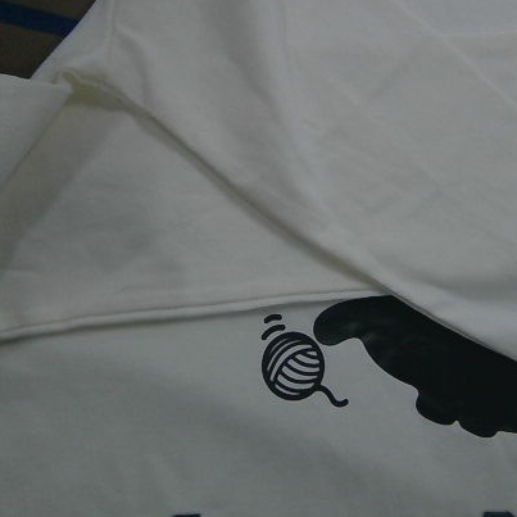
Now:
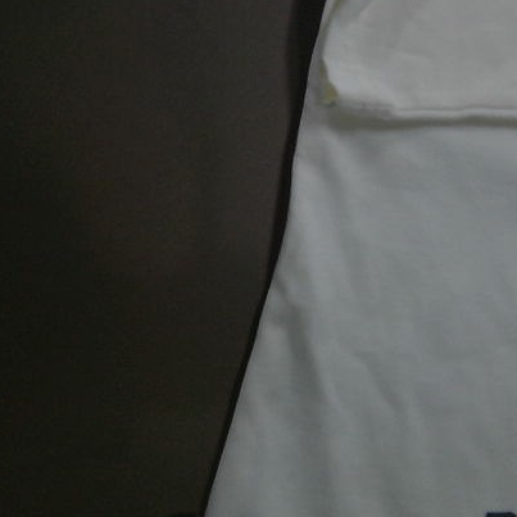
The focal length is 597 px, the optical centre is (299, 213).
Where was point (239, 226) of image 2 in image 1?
out of view
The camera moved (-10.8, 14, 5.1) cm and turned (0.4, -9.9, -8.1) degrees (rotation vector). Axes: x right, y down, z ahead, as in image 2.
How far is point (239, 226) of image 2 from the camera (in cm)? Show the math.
In image 1: out of view, so can't triangulate
Estimated depth ≈ 20.1 cm
